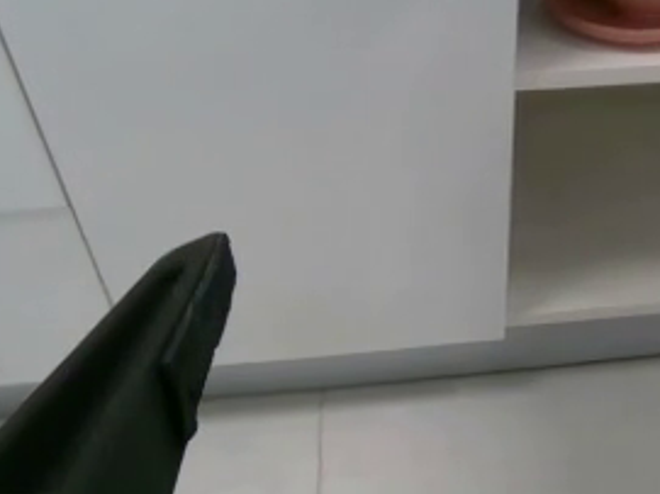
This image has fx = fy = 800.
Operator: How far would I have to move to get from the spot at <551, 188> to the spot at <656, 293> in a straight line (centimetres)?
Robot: approx. 20 cm
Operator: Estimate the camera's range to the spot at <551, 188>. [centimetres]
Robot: approx. 97 cm
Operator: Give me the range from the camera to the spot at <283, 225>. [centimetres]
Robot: approx. 74 cm
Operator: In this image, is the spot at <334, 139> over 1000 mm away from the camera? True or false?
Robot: false
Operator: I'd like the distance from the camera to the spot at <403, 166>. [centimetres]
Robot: approx. 69 cm
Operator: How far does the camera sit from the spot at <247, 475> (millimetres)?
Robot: approx. 849 mm
